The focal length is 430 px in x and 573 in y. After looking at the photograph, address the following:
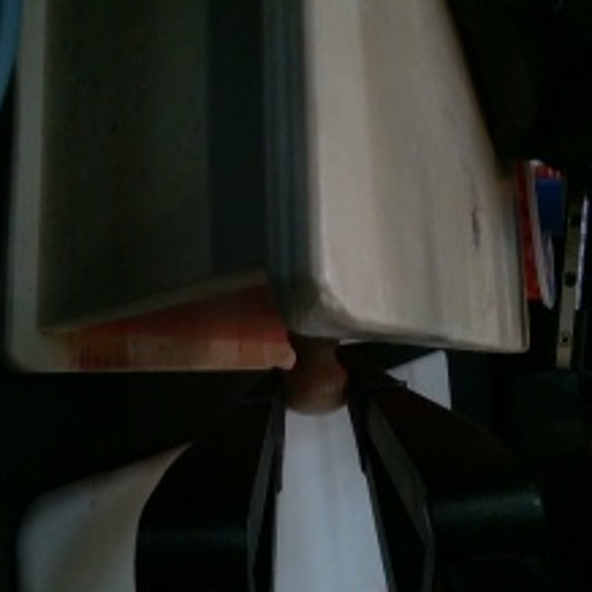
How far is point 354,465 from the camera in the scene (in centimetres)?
26.2

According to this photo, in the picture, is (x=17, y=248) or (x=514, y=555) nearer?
(x=514, y=555)

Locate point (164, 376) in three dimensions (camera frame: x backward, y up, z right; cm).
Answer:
(-16.4, -2.3, -5.1)

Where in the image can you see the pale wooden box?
[395, 183]

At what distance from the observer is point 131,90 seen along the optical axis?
0.09 meters

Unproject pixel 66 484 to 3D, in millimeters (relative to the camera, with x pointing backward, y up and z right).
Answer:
(-132, -44, -72)

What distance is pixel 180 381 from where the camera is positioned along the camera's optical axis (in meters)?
0.17

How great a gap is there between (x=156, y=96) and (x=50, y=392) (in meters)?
0.08

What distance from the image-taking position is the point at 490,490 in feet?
0.23

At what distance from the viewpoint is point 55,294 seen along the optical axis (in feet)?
0.36

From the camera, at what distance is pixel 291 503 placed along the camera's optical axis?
214 mm

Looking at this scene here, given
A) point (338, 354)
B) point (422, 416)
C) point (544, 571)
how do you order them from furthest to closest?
1. point (338, 354)
2. point (422, 416)
3. point (544, 571)

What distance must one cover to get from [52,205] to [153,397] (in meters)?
0.07

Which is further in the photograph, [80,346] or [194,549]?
[80,346]

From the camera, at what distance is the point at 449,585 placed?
2.67 inches

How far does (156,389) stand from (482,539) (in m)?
0.12

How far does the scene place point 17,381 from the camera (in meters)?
0.12

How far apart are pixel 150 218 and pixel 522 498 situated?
0.08 metres
